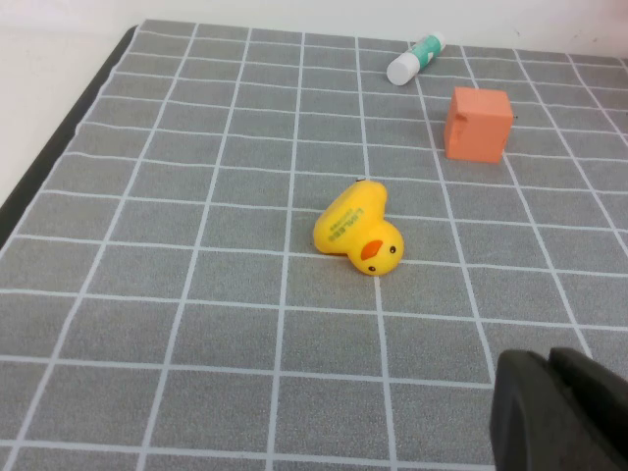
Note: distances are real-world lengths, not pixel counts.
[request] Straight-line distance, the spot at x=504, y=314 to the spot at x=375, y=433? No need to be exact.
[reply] 10 cm
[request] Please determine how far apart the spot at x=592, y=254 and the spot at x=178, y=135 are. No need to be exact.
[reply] 27 cm
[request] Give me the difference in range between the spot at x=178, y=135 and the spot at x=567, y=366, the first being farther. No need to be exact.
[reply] 30 cm
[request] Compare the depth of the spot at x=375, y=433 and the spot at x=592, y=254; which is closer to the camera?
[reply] The spot at x=375, y=433
